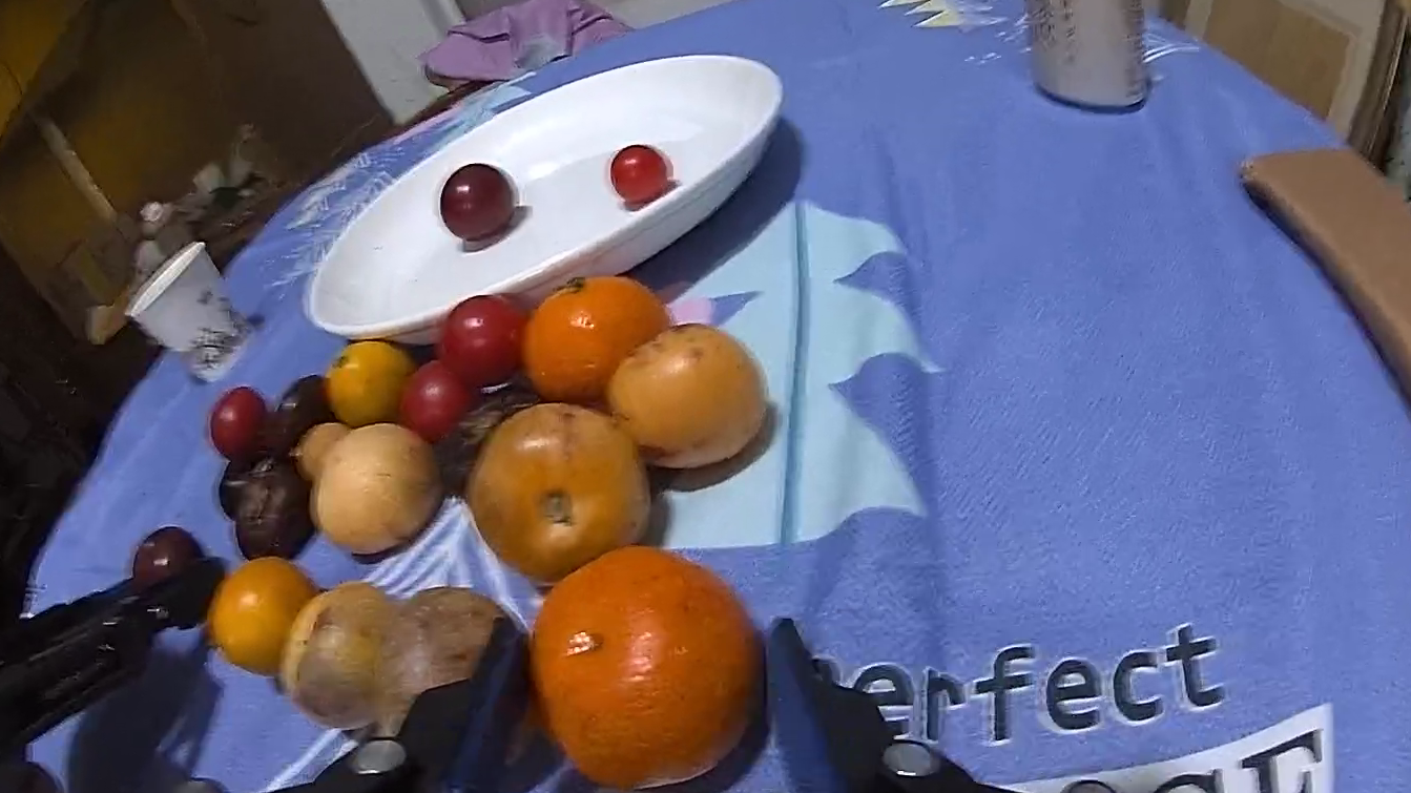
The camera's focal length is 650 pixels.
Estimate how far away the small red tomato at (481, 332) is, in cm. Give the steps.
True size: about 3.0 cm
Endpoints: (475, 388), (486, 295)
Apparent size = sqrt((486 - 475)^2 + (388 - 295)^2) = 94 px
Distance from the camera = focal length * true size / apparent size = 650 * 3.0 / 94 = 20.7 cm
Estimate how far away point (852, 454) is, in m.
0.155
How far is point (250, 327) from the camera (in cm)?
39.5
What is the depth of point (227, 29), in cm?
82.2
